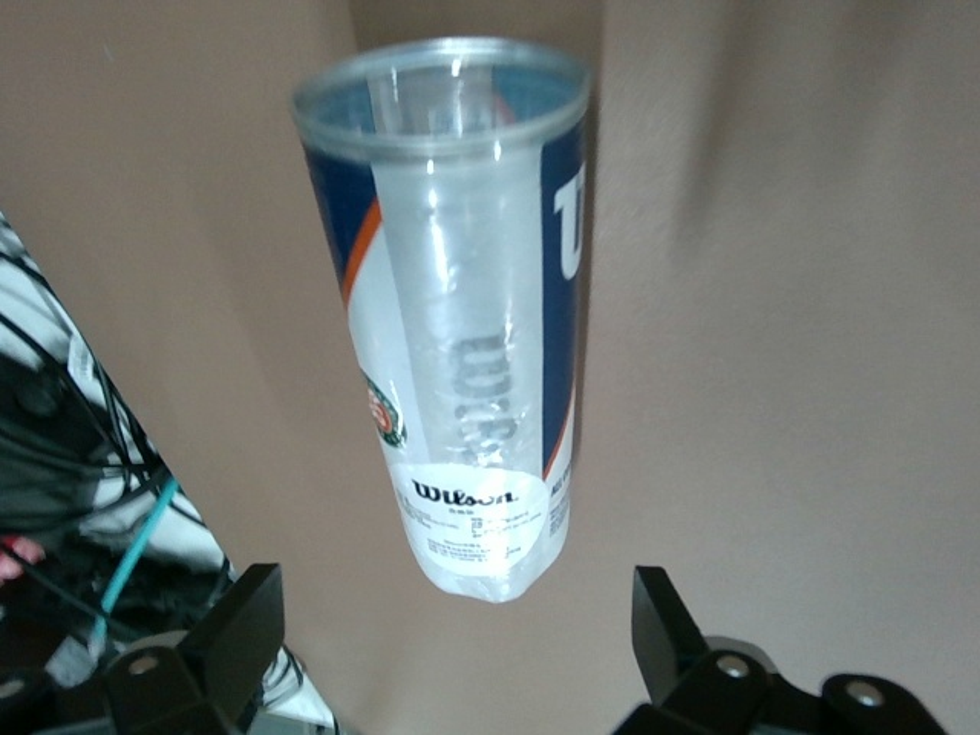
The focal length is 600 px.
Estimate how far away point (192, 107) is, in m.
0.208
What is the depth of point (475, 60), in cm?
17.1
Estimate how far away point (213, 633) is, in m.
0.116
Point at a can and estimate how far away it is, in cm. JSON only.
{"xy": [444, 144], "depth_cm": 12.0}
